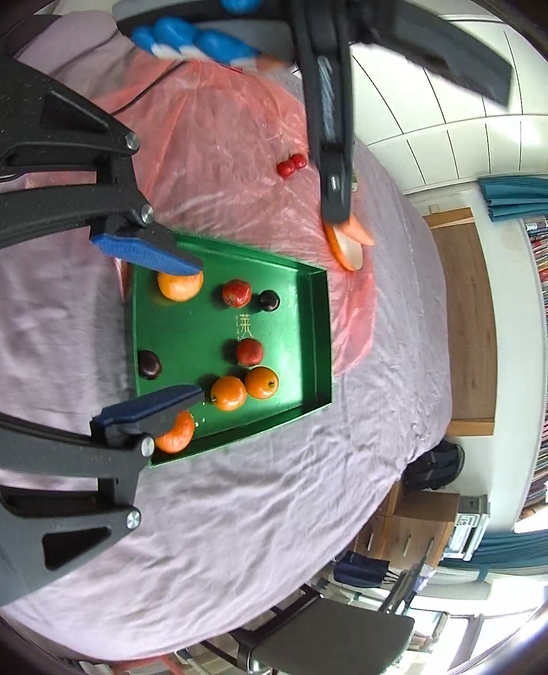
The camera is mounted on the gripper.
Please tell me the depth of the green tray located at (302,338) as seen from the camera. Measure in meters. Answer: 0.403 metres
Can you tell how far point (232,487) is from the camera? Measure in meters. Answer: 0.271 metres
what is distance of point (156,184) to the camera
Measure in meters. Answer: 0.237 metres
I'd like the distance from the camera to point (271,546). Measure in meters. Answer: 0.296 metres
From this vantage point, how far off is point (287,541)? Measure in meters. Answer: 0.322 metres
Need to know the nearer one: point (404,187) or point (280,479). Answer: point (280,479)
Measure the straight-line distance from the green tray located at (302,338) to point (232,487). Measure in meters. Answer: 0.241 metres
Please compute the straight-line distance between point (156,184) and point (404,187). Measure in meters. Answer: 2.058 metres
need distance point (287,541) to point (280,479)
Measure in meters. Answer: 0.133 metres
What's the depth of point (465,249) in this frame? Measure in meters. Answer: 1.336 metres
